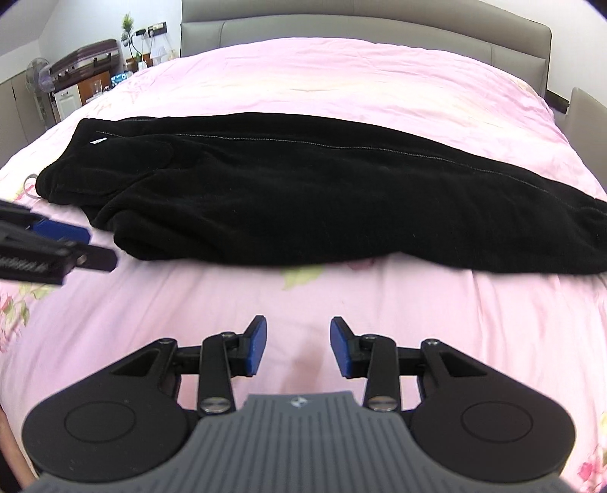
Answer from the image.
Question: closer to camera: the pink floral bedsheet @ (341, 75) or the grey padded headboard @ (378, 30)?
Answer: pink floral bedsheet

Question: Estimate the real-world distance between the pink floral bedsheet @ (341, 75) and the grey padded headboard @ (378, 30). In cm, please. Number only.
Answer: 60.4

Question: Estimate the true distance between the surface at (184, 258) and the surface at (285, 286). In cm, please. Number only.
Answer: 9.6

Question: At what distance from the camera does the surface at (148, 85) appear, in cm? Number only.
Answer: 81.1

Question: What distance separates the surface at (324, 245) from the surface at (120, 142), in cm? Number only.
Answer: 35.2

